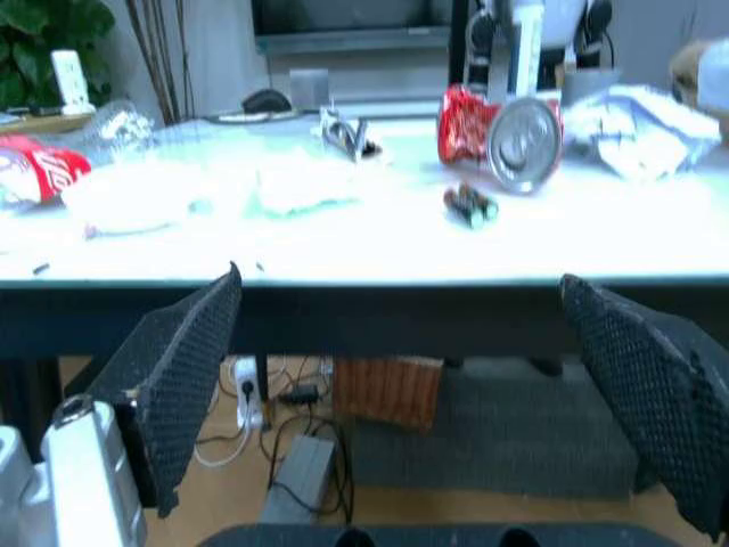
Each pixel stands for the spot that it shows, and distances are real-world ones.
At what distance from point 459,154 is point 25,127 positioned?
1.43m

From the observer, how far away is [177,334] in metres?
0.09

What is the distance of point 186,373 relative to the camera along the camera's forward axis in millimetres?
85

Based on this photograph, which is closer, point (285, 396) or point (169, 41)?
point (285, 396)

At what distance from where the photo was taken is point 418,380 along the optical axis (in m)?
1.00

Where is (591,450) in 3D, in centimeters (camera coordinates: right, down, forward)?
(61.3, 36.8, 98.0)

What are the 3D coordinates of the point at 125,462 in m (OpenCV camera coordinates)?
(-0.045, 0.027, 0.069)

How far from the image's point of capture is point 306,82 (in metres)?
1.93

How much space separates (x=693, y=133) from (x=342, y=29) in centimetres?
221.1

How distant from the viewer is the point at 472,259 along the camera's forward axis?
20.4 cm

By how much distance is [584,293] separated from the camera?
0.11 m

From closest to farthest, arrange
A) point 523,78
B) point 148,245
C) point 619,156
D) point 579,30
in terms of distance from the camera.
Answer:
point 148,245 < point 619,156 < point 523,78 < point 579,30

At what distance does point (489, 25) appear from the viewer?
3.194 feet

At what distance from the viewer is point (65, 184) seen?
1.028 ft

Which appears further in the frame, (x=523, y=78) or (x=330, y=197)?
(x=523, y=78)

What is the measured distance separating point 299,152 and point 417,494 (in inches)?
33.63

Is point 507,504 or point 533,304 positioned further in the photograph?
point 507,504

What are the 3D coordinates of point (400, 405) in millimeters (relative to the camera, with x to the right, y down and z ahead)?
(105, 286, 1033)

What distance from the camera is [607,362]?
0.333 ft

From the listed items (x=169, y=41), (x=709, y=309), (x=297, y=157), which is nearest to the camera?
(x=709, y=309)

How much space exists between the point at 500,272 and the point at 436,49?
2.47 m

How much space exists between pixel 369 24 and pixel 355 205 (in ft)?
7.29

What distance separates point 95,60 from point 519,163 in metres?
2.79
